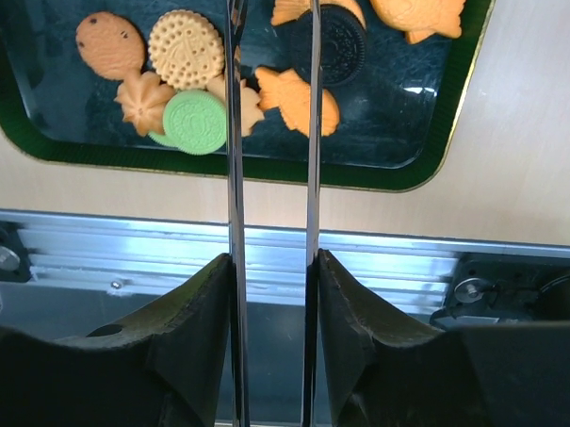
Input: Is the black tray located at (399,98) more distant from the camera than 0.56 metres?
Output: No
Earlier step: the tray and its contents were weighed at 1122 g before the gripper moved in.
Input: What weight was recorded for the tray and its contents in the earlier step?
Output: 1122 g
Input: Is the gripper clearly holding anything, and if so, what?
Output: Nothing that can be clearly seen
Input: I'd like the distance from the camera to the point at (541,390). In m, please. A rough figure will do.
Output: Around 0.03 metres.
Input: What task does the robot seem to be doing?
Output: It seems to be picking up or sorting cookie-like pieces in a tray.
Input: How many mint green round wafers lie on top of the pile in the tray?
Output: There is one green round piece on top.
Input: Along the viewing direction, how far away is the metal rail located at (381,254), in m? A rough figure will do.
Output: Roughly 0.32 metres from the viewpoint.
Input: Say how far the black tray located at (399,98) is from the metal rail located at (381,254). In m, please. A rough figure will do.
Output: About 0.13 metres apart.
